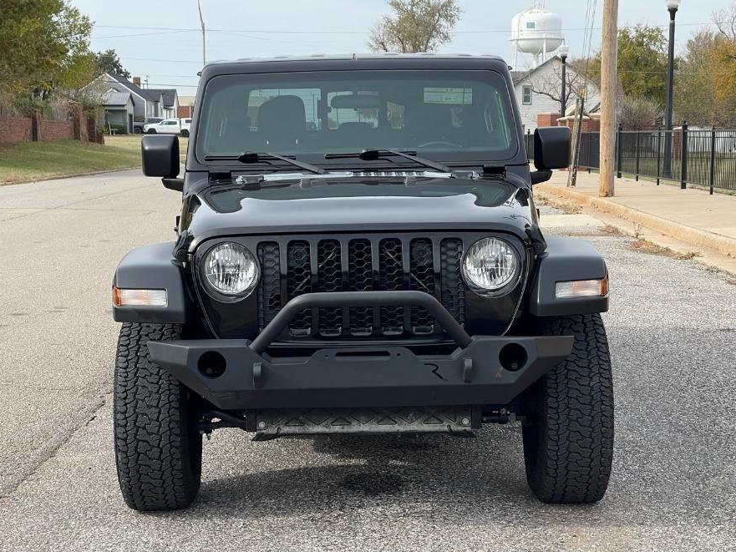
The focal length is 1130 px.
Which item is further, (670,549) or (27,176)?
(27,176)

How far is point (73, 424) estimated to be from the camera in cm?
578

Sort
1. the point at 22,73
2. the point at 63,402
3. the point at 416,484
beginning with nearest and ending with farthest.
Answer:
the point at 416,484
the point at 63,402
the point at 22,73

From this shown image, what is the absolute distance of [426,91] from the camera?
18.1ft

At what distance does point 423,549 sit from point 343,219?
48.1 inches

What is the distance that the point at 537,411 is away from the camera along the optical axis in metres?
4.38

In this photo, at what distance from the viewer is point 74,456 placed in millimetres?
5211

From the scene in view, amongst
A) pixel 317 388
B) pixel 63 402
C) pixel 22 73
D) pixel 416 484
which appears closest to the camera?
pixel 317 388

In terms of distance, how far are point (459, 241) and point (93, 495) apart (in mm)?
1846

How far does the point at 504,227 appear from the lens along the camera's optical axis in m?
4.17

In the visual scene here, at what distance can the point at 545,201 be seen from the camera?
2379 cm

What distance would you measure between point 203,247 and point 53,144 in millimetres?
49945

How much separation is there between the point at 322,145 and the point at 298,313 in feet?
5.10

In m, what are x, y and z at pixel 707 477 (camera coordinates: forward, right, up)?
(4.84, 1.45, -0.86)

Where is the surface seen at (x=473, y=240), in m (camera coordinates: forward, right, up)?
(4.17, 0.39, 0.13)

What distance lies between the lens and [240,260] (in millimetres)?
4179

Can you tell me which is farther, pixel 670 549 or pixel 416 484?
pixel 416 484

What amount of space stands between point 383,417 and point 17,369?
3725 millimetres

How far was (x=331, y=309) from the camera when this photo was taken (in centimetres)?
419

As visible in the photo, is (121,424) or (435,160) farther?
(435,160)

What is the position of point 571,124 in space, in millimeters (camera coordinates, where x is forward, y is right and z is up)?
(40186, 7220, 5356)

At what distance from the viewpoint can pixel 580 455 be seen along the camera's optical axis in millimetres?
4240

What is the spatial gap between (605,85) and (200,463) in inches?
788
